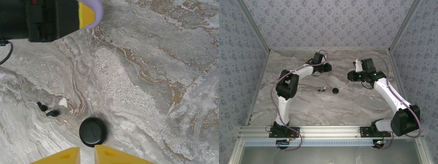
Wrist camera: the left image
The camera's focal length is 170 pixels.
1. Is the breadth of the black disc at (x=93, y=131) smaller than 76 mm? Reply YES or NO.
YES
